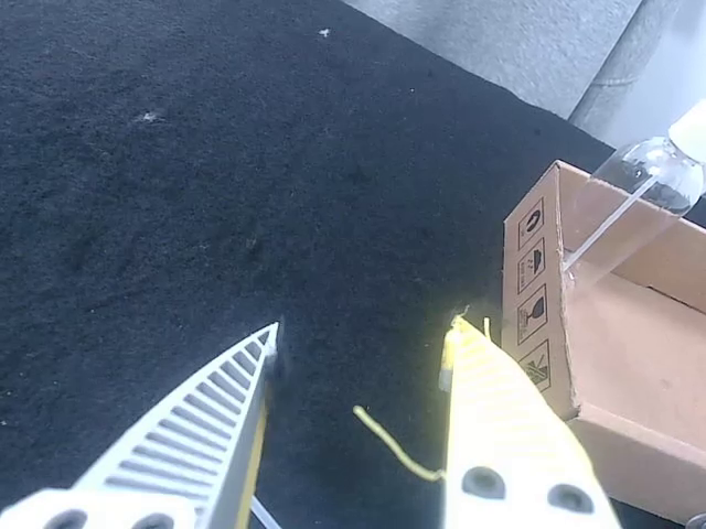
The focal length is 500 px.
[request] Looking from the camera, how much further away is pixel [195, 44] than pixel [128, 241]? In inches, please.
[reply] 4.5 inches.
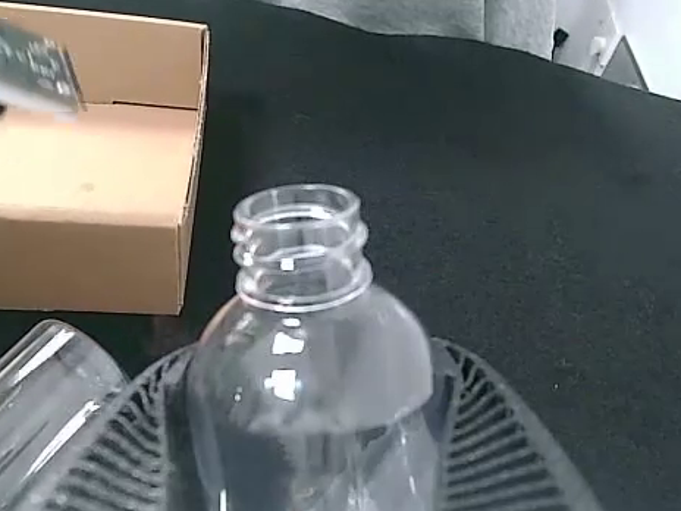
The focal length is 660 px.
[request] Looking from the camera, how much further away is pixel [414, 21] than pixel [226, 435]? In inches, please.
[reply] 14.1 inches.
